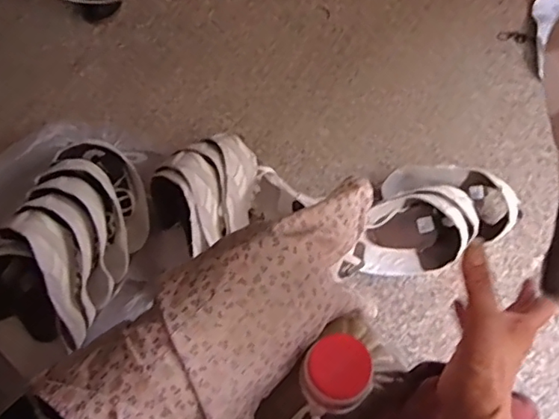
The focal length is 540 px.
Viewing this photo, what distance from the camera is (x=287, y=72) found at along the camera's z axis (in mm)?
1247

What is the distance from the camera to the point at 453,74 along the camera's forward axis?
127.5 centimetres

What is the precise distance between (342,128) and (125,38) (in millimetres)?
533

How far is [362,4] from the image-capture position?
1.377 meters

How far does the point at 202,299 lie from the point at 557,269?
0.299 m

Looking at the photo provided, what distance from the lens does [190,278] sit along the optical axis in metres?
0.493

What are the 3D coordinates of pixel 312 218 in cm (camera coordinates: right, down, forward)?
(3.2, 0.9, 52.8)

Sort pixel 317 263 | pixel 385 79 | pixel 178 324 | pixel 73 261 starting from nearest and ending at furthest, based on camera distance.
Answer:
pixel 178 324
pixel 317 263
pixel 73 261
pixel 385 79

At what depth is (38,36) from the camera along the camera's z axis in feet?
3.996

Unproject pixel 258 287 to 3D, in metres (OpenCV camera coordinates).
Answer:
(-0.018, 0.068, 0.472)

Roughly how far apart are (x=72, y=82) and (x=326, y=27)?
595mm

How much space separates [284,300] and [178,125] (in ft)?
2.456

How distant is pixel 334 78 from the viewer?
1244mm

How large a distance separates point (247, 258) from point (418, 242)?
58.9 centimetres

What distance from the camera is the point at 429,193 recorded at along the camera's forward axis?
3.095ft

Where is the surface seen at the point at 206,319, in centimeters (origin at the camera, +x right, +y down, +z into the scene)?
(-6.1, 9.3, 45.6)

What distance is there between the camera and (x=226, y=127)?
45.33 inches

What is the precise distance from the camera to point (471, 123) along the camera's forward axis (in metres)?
1.197

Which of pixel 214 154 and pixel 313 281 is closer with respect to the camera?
pixel 313 281

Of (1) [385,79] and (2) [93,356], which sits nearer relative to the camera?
(2) [93,356]

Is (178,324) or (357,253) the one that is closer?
(178,324)

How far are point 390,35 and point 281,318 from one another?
1.028m

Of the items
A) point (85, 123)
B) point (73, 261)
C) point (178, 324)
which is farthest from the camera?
point (85, 123)
